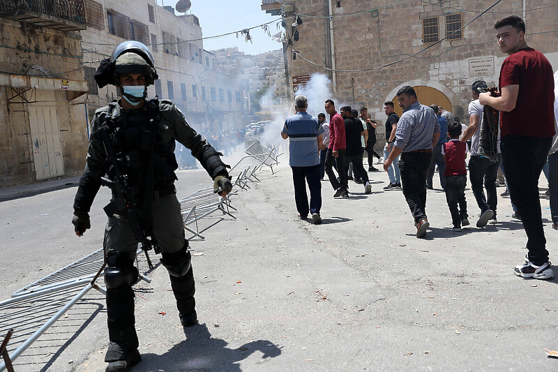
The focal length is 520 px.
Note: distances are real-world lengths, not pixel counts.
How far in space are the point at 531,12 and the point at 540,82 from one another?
794 inches

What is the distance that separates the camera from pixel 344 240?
6.11 meters

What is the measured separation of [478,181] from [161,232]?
4.50 meters

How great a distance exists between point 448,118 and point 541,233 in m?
6.99

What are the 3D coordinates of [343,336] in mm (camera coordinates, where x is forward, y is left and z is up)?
(3176, -393, -914)

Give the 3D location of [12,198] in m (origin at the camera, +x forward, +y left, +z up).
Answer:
(15.91, 8.15, -0.38)

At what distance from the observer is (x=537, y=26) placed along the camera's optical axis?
70.0 ft

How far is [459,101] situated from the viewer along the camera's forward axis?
22828 mm

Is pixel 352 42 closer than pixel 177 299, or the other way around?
pixel 177 299

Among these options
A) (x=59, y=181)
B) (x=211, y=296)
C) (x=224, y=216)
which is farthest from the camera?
(x=59, y=181)

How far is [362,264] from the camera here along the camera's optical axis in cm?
492

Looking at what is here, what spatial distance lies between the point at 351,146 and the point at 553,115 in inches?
263

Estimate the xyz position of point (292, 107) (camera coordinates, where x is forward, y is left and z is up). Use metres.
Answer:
(25.09, -0.66, 3.76)

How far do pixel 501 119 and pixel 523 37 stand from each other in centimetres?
69

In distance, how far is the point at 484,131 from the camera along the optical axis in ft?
16.2

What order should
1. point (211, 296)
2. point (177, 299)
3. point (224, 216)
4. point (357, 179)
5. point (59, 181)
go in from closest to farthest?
point (177, 299) < point (211, 296) < point (224, 216) < point (357, 179) < point (59, 181)

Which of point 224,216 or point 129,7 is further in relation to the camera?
point 129,7

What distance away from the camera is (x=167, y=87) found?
40375mm

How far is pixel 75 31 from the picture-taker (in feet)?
78.6

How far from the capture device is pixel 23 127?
20.7 metres

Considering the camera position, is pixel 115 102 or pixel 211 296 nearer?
pixel 115 102

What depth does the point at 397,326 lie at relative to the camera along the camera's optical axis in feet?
10.7

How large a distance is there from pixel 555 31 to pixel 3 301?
2296 cm
